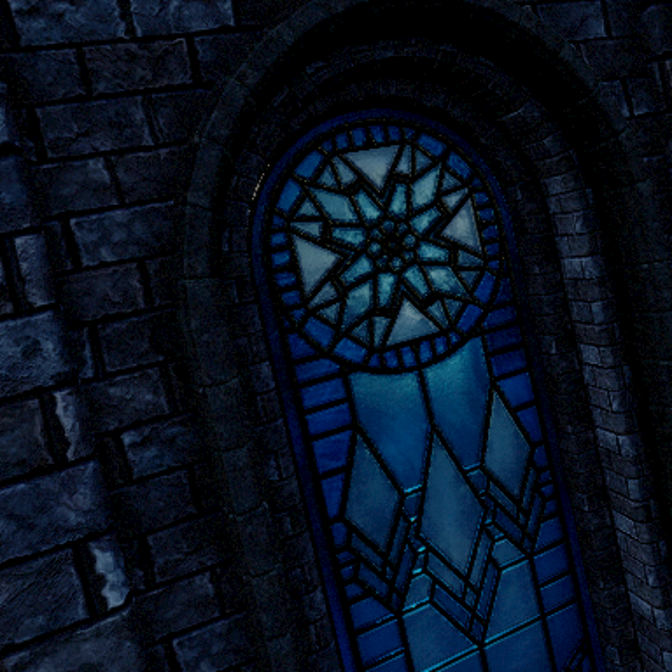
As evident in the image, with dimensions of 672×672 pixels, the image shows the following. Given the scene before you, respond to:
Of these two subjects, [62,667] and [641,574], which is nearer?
[62,667]

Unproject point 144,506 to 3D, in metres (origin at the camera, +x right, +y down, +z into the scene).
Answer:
(-0.63, 0.55, 1.99)

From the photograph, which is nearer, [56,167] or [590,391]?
[56,167]

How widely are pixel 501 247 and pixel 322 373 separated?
107cm

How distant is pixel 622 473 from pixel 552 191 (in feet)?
4.20

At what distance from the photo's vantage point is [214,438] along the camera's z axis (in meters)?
1.78

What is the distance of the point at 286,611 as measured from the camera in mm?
1884

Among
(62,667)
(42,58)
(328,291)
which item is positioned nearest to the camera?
(42,58)

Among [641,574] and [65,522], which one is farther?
[641,574]

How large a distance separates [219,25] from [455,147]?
1.22 meters

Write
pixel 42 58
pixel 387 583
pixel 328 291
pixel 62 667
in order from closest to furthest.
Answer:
pixel 42 58 → pixel 62 667 → pixel 328 291 → pixel 387 583

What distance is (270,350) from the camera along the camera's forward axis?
245cm

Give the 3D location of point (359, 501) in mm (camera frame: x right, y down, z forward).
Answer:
(118, 721, 2611)

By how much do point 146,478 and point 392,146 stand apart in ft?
5.56

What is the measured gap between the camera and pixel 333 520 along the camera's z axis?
102 inches

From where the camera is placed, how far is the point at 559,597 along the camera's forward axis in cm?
292

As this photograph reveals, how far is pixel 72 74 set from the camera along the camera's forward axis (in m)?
1.80

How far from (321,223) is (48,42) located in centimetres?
118

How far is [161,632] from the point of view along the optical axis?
6.72 feet

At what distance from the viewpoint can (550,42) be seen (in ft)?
6.27

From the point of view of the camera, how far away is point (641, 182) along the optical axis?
2.06 meters

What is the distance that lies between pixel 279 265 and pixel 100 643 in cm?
143

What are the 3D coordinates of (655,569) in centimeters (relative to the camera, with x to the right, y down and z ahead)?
(140, 100, 248)
